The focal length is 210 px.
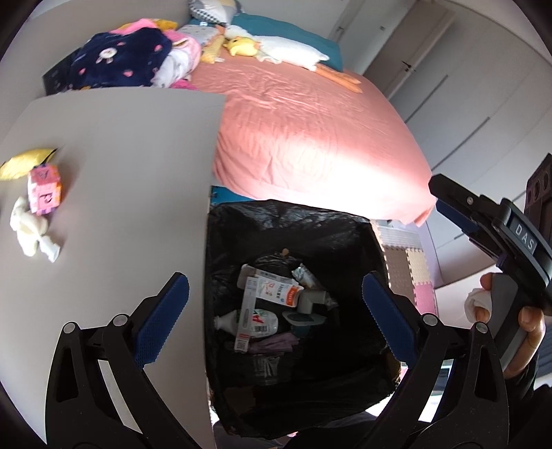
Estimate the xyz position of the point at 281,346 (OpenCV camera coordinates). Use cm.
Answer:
(0.9, 27.7, 40.7)

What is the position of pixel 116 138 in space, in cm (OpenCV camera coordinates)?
(-21.1, -10.7, 20.6)

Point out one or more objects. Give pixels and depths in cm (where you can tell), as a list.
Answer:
- pink cube [45, 190]
- salmon sheet [311, 131]: 85.1 cm
- low beige table [121, 173]: 19.1 cm
- crumpled white tissue [29, 230]
- black bag [242, 242]: 39.5 cm
- white bottle [255, 319]: 41.8 cm

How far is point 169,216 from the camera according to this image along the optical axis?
0.20 m

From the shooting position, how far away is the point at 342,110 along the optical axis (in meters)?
1.07

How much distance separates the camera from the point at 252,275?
45.3 cm

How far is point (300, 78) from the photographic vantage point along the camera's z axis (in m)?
1.10

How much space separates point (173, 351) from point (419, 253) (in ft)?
6.08

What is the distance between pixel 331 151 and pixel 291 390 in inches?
33.77

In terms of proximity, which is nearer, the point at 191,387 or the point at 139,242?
the point at 191,387

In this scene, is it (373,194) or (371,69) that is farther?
(371,69)

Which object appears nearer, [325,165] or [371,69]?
[325,165]

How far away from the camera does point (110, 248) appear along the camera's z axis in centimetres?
15.6

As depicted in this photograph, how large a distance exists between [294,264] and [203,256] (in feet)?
1.18

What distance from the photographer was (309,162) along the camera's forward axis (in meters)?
0.86

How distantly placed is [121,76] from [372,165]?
1043 mm

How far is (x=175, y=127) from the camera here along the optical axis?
24.8 centimetres

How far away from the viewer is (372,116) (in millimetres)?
1199
